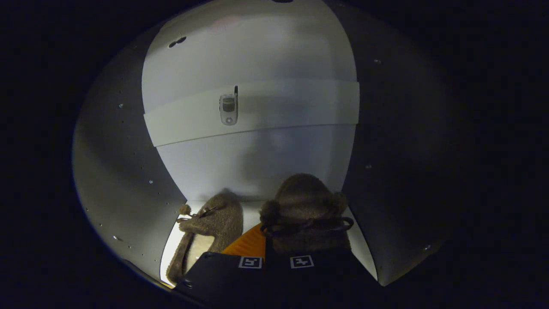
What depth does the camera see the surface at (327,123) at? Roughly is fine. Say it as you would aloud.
Seven inches
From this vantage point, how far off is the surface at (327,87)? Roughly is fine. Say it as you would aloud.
Six inches
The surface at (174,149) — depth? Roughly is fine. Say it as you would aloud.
Eight inches
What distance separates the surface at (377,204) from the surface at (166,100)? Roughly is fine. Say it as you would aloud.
Fourteen inches
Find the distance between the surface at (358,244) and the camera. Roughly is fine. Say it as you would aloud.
Six inches
